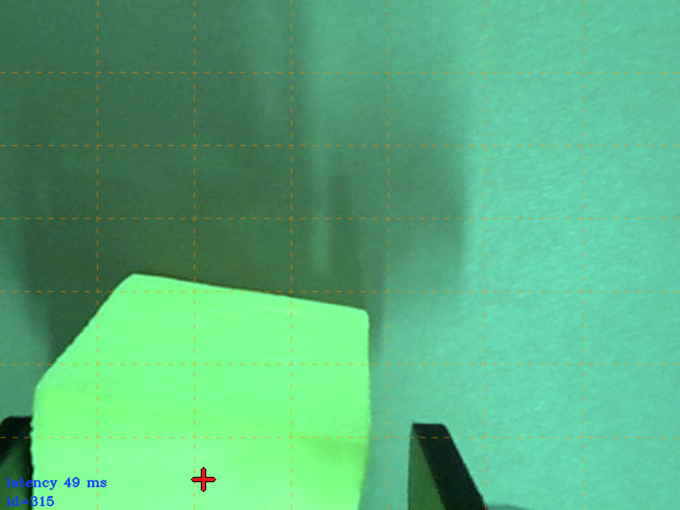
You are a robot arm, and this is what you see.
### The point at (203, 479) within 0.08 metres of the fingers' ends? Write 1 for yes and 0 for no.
1

